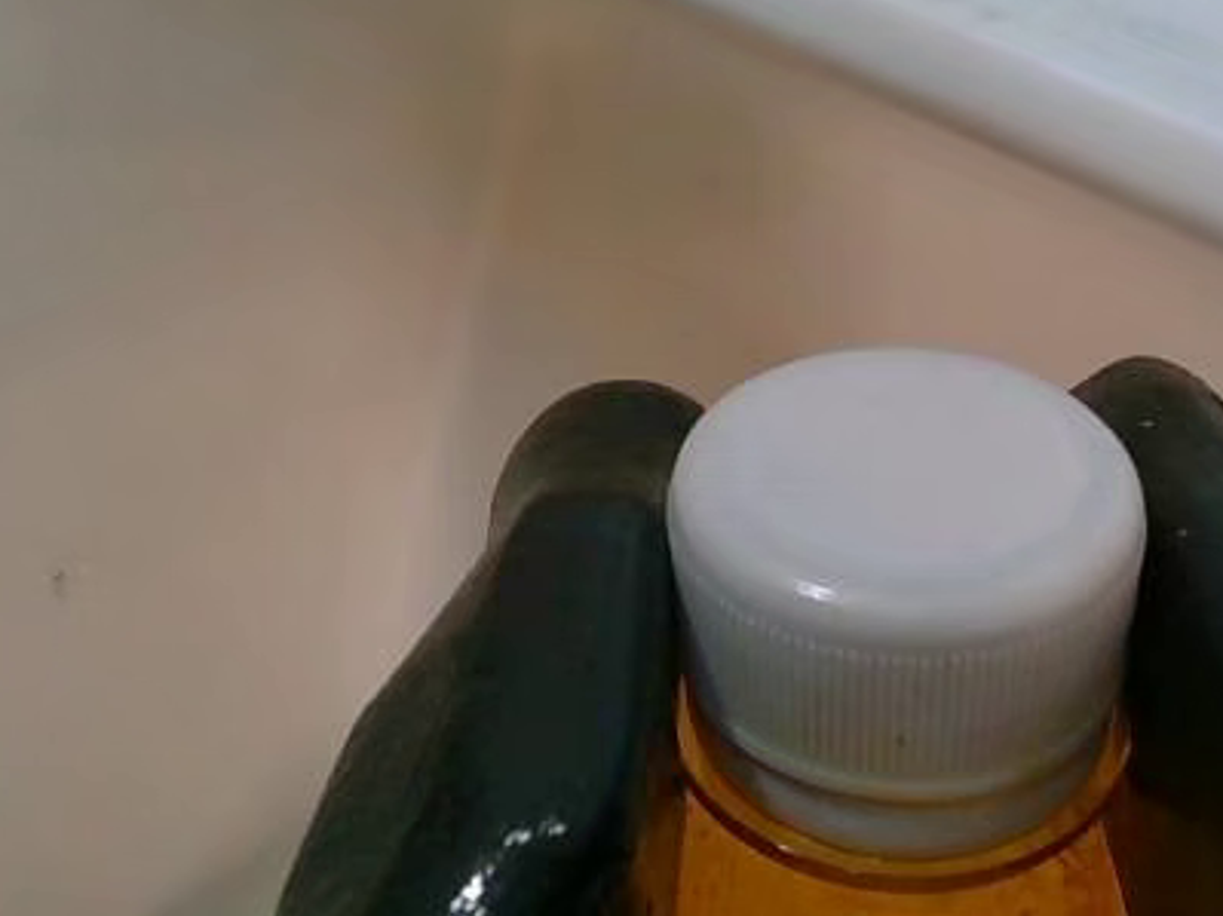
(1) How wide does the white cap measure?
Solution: 1.0 inches
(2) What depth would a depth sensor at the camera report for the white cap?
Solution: 2.6 inches
